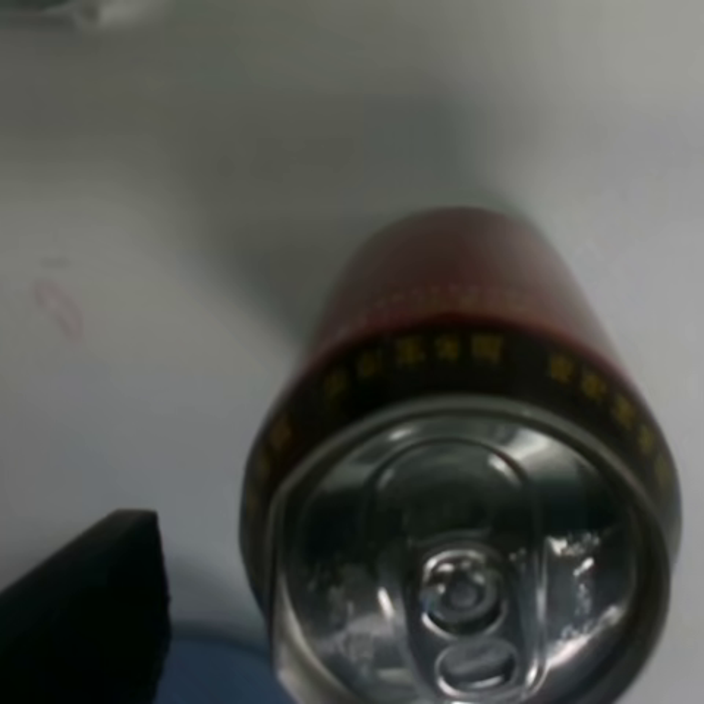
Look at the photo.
Aligning the claw with the can at (x=459, y=527) in the end effector's frame takes 0.2 inches to the left and 0.4 inches up.
The camera sees the can at (x=459, y=527) at a depth of 4.4 inches.
